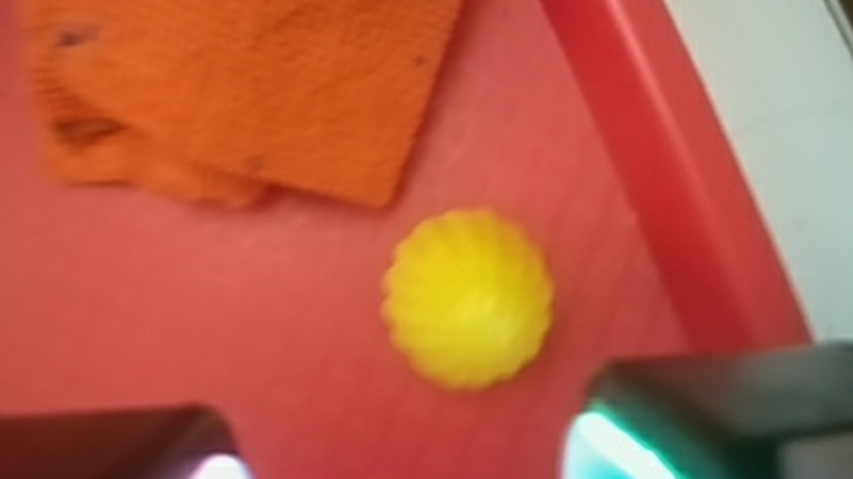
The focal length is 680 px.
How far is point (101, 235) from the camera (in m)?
0.14
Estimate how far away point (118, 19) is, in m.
0.11
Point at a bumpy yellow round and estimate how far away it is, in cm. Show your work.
Position in the image: (469, 299)
Edges: (406, 236), (531, 361)
Size in the image = sqrt((531 - 406)^2 + (361 - 236)^2) = 177 px
Real size ≈ 3.3 cm
Distance = focal length * real size / size in the image = 680 * 3.3 / 177 = 12.7 cm
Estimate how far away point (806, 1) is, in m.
0.14
